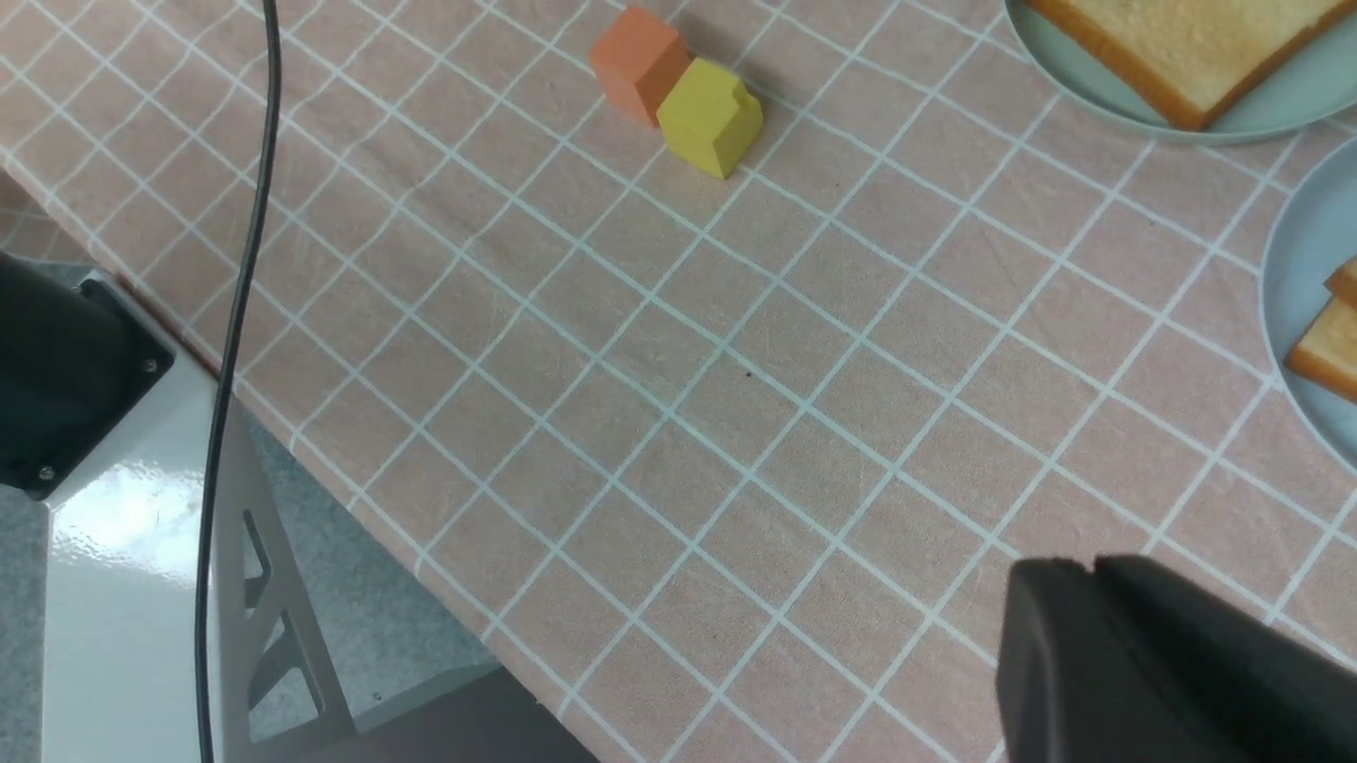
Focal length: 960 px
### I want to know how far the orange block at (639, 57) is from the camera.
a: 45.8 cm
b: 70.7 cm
a

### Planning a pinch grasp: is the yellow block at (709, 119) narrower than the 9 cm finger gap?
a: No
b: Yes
b

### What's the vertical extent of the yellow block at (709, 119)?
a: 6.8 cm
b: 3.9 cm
b

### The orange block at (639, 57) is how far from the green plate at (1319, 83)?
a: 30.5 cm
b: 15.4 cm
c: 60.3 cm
a

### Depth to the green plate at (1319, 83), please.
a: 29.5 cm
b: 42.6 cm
b

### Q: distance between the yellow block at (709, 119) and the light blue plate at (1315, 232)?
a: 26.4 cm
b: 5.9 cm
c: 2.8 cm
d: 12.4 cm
a

